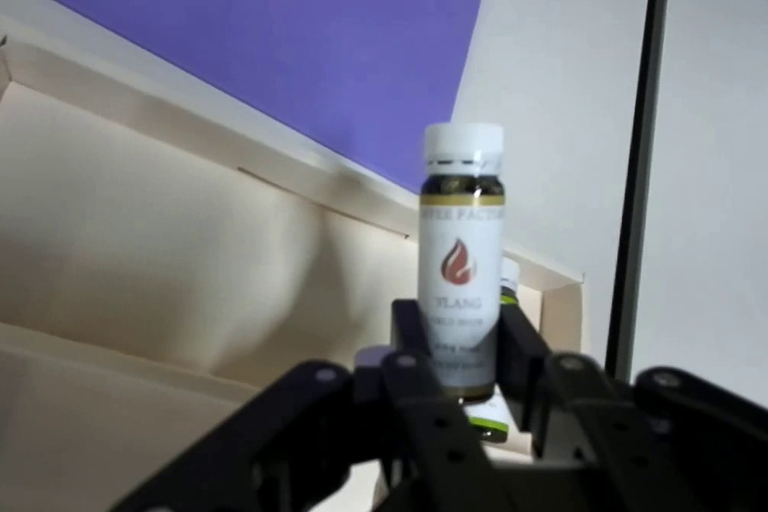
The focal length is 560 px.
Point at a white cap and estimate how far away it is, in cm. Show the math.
Pixel: (465, 146)
Edges: (425, 149), (502, 149)
Size in pixels = 502 - 425 = 77 px
Physical size ≈ 2.1 cm
Depth = focal length · physical size / size in pixels = 560 · 2.1 / 77 = 15.3 cm
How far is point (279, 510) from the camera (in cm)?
10.2
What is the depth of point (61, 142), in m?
0.20
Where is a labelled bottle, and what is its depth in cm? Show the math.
Pixel: (461, 196)
Edges: (419, 261), (501, 263)
Size in pixels = √((501 - 419)² + (263 - 261)²) = 82 px
Physical size ≈ 2.2 cm
Depth = focal length · physical size / size in pixels = 560 · 2.2 / 82 = 15.0 cm
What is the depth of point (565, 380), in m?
0.12
